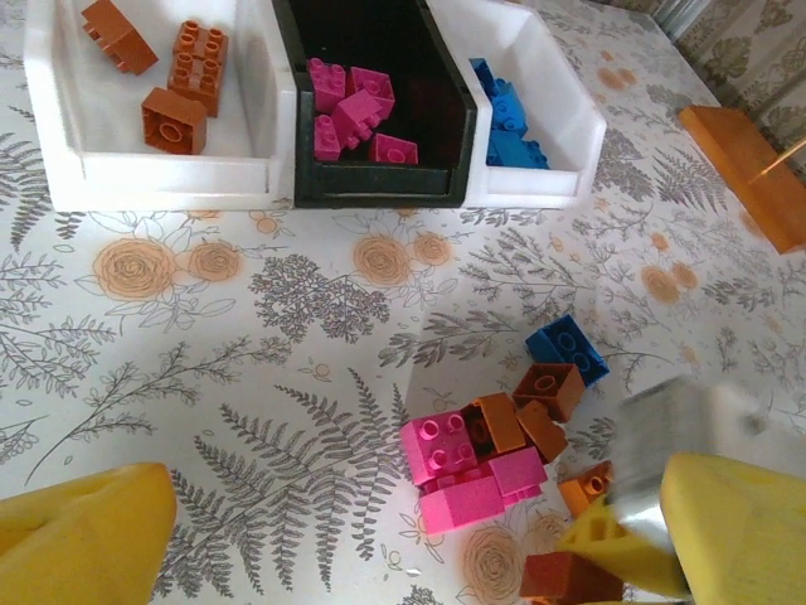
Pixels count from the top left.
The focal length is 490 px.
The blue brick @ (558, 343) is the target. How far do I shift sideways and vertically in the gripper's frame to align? 9.8 cm right, then 9.4 cm down
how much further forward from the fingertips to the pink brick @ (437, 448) 13.2 cm
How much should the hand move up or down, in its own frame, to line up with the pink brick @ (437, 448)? 11.1 cm down
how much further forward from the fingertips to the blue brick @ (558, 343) 21.2 cm
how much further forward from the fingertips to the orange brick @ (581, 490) 13.7 cm
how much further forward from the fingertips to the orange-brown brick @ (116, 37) 27.4 cm
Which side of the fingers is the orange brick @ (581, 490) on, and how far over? 9.8 cm right
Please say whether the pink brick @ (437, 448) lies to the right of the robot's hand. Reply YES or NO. YES
